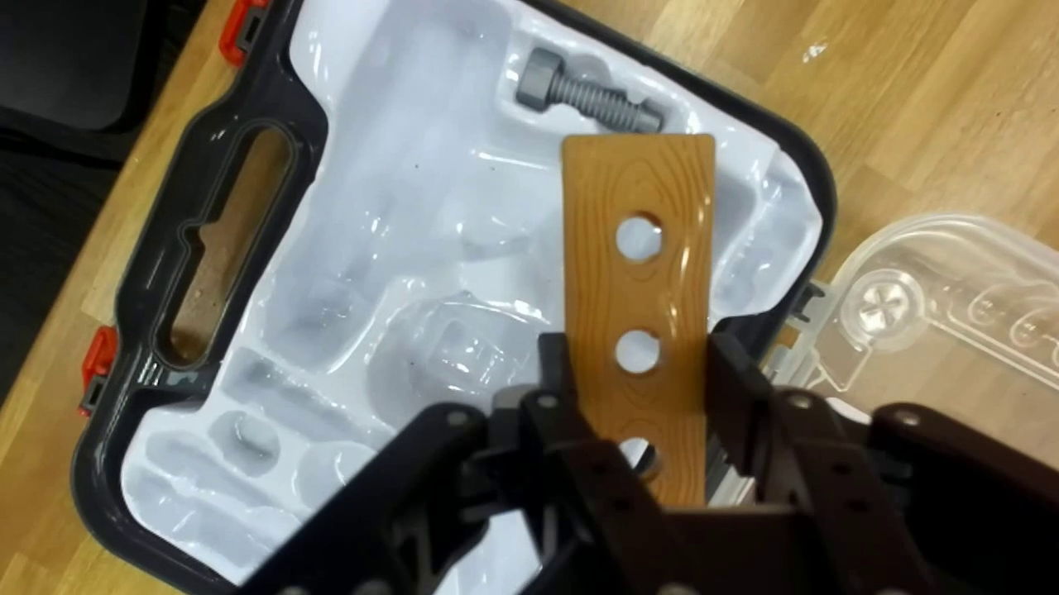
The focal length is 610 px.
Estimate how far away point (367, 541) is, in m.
0.087
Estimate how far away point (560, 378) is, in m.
0.138
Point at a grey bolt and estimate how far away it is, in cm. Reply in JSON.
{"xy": [549, 88], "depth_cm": 22.0}
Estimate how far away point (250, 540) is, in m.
0.250
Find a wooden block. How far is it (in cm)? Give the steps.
Pixel: (634, 174)
Edges: (638, 135), (638, 436)
Span in pixels = 436 - 135 = 301 px
True span ≈ 8.0 cm
Depth = focal length · true span / span in pixels = 610 · 8.0 / 301 = 16.2 cm
